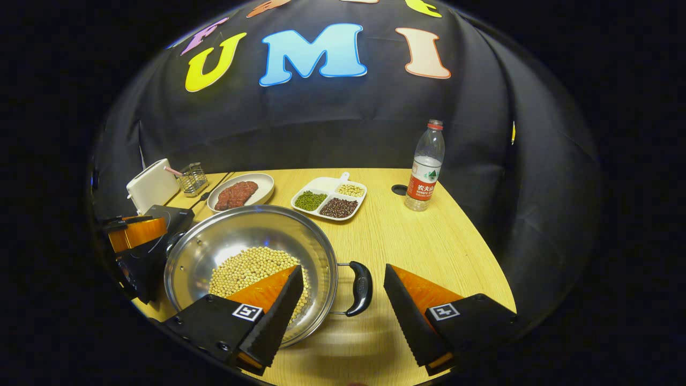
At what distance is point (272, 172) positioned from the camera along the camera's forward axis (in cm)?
59.5

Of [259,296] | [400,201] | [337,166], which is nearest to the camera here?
[259,296]

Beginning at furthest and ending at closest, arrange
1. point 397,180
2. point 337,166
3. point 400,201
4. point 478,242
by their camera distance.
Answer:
1. point 337,166
2. point 397,180
3. point 400,201
4. point 478,242

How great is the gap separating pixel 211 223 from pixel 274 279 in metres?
0.233

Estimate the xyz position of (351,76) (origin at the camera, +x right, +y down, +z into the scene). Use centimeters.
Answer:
(2.2, -43.5, 41.7)

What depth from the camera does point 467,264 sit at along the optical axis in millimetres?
236

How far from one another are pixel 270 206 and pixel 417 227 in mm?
298

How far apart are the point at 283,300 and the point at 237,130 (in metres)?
0.667

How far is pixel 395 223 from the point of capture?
35.5 cm

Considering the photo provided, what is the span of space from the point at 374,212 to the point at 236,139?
0.587 m

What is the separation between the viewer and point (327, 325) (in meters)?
0.169

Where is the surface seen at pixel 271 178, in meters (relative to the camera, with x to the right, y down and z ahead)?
(-0.223, -0.064, 0.484)

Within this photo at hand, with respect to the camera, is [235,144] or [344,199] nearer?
[344,199]

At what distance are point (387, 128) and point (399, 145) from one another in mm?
80

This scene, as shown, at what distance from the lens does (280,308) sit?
7.8 centimetres

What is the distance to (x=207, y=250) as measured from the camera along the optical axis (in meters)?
0.224

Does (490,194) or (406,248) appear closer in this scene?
(406,248)

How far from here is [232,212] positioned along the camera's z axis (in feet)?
0.899

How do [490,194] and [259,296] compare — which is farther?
[490,194]

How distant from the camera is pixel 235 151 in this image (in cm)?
56.3

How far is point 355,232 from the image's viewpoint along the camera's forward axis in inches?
13.19

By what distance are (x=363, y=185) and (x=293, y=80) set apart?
17.89 inches

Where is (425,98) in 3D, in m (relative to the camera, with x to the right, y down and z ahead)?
(0.277, -0.385, 0.448)
